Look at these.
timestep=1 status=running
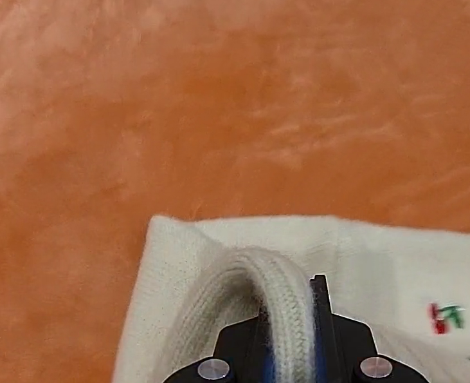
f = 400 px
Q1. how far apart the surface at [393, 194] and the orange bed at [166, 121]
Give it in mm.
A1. 152 mm

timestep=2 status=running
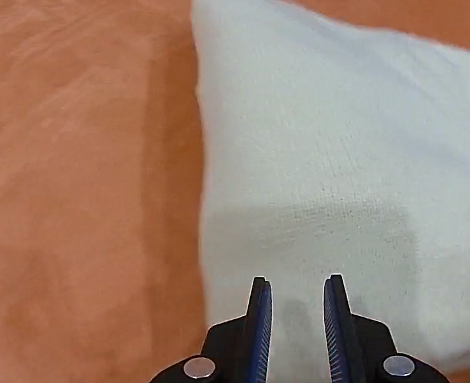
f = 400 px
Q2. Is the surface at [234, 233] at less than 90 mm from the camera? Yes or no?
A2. no

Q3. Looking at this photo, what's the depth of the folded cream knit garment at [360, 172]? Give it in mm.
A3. 173 mm

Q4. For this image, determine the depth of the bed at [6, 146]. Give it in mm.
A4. 257 mm

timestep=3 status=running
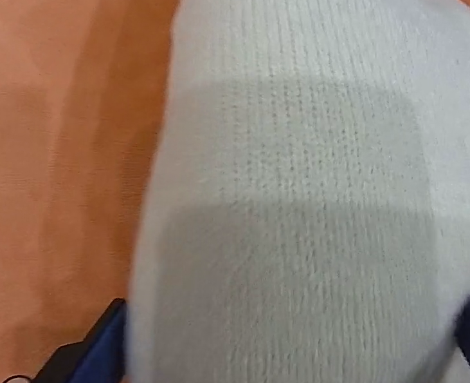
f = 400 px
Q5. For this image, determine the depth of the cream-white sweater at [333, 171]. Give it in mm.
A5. 89 mm

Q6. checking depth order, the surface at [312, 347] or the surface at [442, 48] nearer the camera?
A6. the surface at [312, 347]

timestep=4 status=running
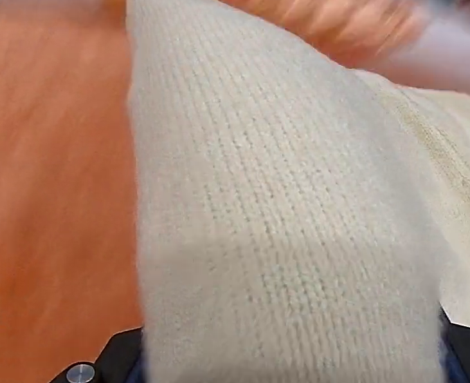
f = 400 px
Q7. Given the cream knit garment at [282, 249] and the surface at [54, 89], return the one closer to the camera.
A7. the cream knit garment at [282, 249]

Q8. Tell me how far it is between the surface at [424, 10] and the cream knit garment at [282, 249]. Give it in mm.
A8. 930 mm

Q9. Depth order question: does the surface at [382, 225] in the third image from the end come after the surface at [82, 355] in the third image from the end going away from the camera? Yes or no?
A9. no

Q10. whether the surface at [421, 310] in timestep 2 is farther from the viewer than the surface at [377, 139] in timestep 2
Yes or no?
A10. no

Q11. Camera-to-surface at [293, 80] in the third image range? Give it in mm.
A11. 93 mm

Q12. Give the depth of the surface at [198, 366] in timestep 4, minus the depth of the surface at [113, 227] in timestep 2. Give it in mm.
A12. -150 mm

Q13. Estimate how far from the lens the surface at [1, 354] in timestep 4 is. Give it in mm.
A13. 250 mm

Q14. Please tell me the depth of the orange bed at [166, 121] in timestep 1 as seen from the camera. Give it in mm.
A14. 246 mm

